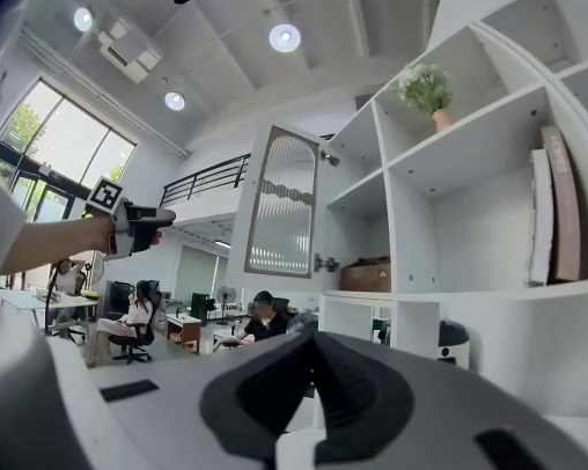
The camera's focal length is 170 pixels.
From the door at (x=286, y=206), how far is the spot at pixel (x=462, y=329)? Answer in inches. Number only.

51

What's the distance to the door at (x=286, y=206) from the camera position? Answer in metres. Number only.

0.57

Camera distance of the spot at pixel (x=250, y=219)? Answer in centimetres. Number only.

51

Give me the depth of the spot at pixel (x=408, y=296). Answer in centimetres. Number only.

28

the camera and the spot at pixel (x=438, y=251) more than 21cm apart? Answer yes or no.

Yes

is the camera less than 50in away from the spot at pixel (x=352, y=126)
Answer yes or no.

Yes

